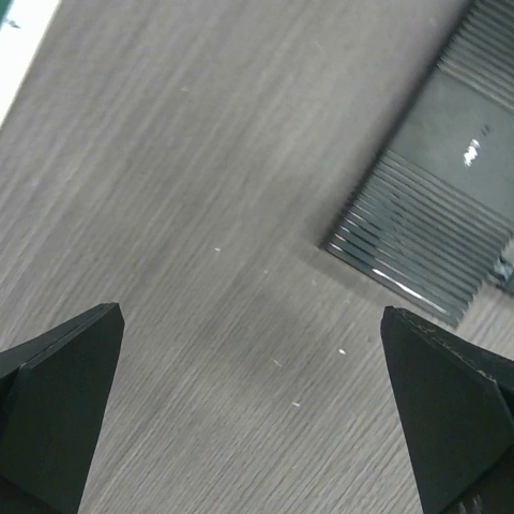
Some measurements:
Prompt: Looking at the image, how far left or right of the fingertips is the switch @ x=480, y=150? A rough figure will do.
Response: Right: 95 mm.

Prompt: how far do I still have to push forward to be even with the switch @ x=480, y=150
A rough figure will do.
Response: 74 mm.

